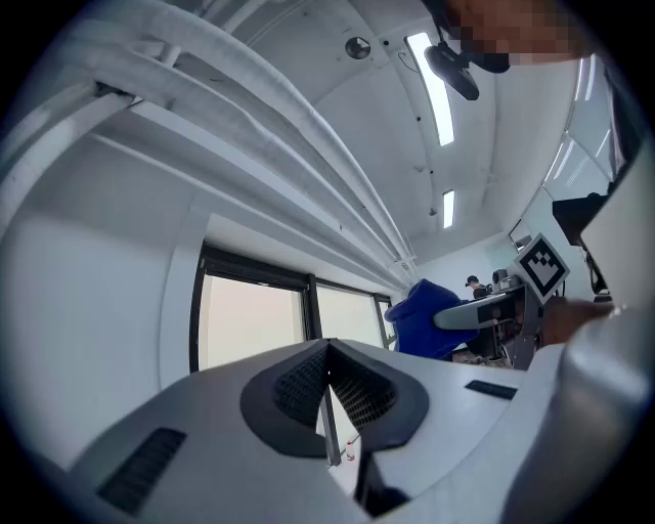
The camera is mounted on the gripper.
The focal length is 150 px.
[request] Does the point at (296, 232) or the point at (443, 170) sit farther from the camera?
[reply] That would be the point at (443, 170).
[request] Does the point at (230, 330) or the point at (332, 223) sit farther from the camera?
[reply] That would be the point at (332, 223).
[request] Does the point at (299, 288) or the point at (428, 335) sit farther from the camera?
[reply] That would be the point at (299, 288).
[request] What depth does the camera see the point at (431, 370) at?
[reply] Somewhere near 0.054 m.
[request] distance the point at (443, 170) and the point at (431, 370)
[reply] About 3.191 m.
